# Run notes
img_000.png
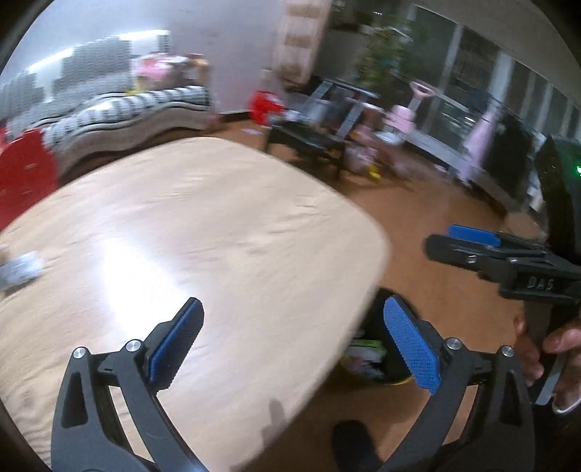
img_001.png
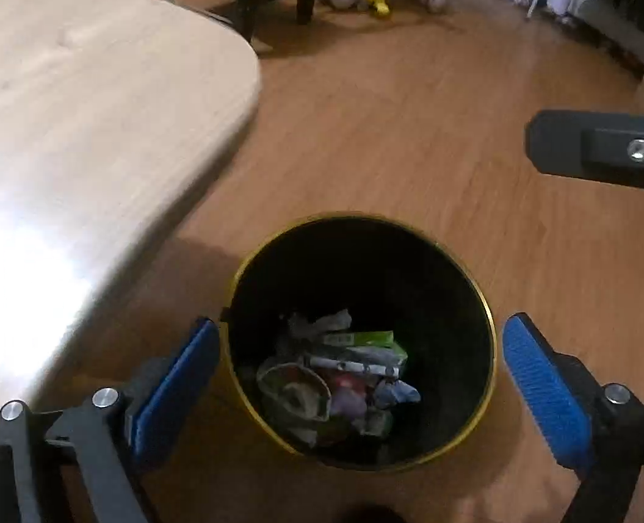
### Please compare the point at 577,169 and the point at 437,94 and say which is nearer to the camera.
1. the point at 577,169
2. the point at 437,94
1.

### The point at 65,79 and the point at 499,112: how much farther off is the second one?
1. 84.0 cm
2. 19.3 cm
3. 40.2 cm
1.

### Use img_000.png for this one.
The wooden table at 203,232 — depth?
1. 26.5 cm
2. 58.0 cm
1.

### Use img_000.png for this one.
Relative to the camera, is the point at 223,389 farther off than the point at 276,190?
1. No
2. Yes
1.

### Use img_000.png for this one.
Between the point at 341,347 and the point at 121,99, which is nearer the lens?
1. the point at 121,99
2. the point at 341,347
2.

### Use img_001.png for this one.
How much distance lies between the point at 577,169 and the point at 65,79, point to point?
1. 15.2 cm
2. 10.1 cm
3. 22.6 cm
3.

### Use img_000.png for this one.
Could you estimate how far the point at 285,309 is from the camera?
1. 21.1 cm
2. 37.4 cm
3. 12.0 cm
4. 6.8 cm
1.

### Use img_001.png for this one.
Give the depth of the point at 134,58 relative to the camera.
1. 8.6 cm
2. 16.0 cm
2.

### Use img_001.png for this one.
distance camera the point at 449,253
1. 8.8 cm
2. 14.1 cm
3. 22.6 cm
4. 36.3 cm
4.

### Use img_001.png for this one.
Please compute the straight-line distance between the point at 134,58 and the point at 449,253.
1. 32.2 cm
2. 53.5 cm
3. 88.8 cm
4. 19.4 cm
1.

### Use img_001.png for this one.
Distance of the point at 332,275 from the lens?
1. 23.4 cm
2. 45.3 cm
2.

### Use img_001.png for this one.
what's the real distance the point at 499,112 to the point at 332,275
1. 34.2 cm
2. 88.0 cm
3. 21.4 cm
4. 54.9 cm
2.

